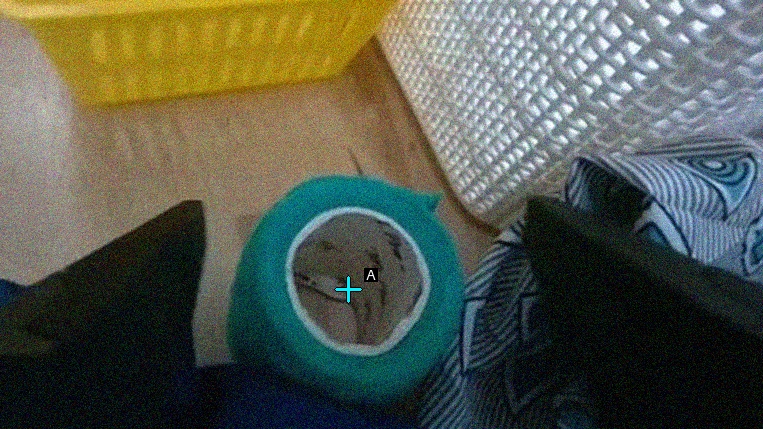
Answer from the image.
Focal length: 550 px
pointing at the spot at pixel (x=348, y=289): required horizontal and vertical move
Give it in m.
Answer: 0.00 m left; 0.04 m down
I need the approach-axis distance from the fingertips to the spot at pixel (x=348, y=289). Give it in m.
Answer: 0.03 m
